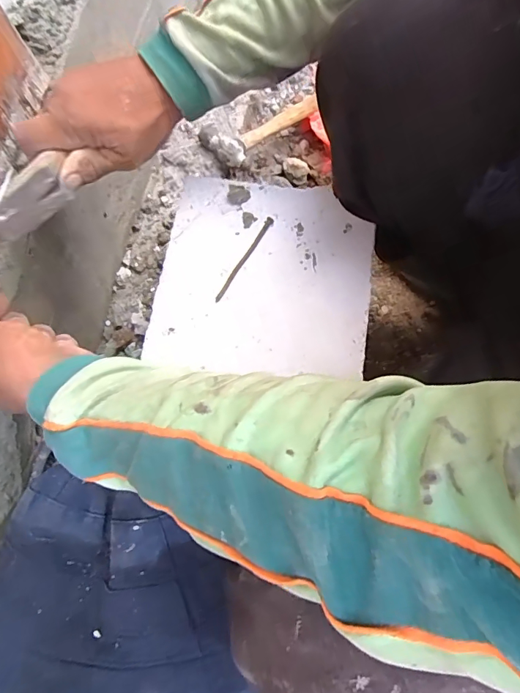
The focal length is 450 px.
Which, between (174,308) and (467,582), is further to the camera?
(174,308)

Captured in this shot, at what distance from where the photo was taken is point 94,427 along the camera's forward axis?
238 mm

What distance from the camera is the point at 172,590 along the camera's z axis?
12.12 inches

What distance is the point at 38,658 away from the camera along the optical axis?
31.0 centimetres

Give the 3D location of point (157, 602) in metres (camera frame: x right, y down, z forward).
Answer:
(-0.071, 0.175, 0.307)

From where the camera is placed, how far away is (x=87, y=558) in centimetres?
33.7

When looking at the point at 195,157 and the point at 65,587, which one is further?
the point at 195,157

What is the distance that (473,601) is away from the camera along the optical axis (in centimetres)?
11.9

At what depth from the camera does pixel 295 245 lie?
16.95 inches

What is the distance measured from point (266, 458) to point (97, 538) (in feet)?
0.79

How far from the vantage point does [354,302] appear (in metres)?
0.41

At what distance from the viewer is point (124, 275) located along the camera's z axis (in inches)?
25.58

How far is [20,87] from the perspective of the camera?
374 millimetres

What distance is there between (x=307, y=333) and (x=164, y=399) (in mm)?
210

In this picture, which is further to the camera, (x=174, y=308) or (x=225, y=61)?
(x=174, y=308)

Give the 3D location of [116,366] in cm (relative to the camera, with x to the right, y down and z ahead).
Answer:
(-8.6, 1.2, 26.8)

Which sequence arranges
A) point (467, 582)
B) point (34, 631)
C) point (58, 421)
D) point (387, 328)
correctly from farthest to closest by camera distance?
point (387, 328)
point (34, 631)
point (58, 421)
point (467, 582)

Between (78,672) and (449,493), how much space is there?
30.2 cm

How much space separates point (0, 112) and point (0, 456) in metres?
0.30

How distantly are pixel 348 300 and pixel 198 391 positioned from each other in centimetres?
23.1

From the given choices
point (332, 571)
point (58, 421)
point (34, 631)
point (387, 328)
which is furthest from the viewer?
point (387, 328)

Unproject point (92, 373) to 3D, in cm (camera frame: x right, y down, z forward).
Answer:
(-9.7, 1.6, 25.9)

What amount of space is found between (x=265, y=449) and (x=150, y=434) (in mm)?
63
